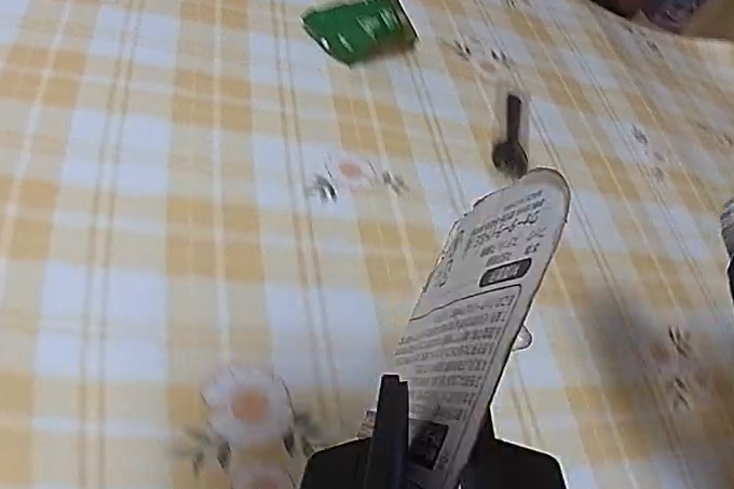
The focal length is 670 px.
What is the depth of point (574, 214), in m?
0.47
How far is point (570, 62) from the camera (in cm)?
63.5
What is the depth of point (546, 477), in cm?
8.7
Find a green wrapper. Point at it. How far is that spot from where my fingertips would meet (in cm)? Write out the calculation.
Where the fingertips would meet: pixel (427, 395), depth ≈ 13.1 cm
Green wrapper: pixel (364, 28), depth ≈ 44.7 cm
Ahead = object depth − fingertip depth = 44.7 − 13.1 = 31.6 cm
Right of the fingertips ≈ -4.4 cm
Down from the fingertips ≈ -16.9 cm
Distance = √(ahead² + right² + down²) = √(31.6² + (-4.4)² + (-16.9)²) = 36.1 cm
